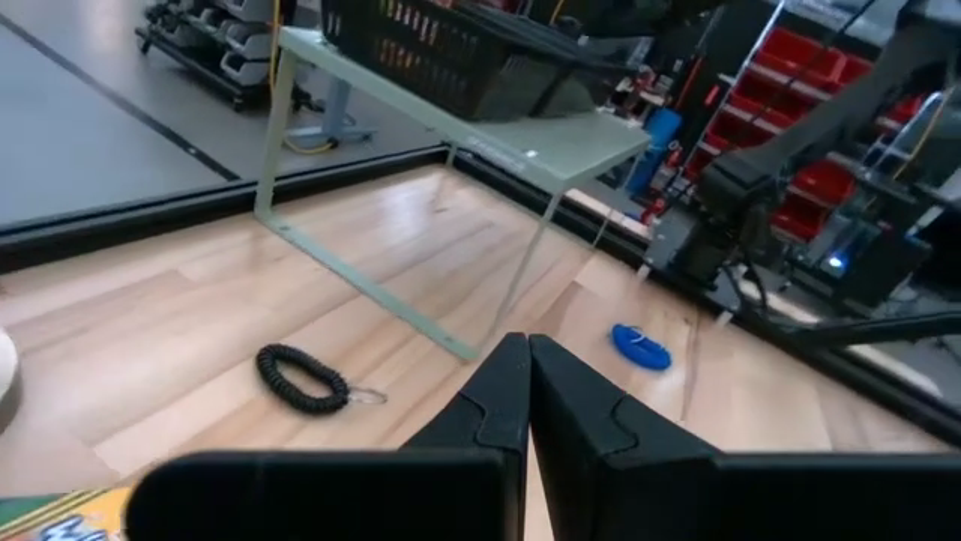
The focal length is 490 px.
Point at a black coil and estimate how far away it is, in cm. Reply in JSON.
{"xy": [275, 353], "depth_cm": 28.6}
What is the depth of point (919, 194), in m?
2.970
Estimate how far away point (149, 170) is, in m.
1.888
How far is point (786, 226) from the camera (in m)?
3.609
